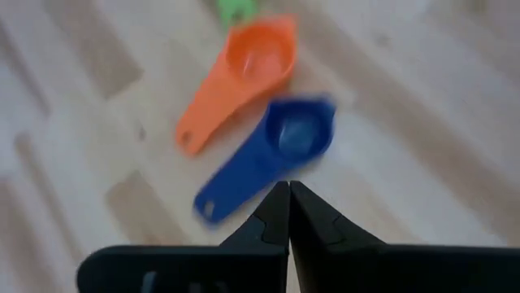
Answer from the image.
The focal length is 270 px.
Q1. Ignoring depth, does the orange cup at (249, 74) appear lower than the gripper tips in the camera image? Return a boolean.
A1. False.

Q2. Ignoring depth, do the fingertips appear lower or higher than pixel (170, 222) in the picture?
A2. The fingertips are higher in the picture.

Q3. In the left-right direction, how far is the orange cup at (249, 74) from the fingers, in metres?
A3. Roughly 0.023 metres to the left.

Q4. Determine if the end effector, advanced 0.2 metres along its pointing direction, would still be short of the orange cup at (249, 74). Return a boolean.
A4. false

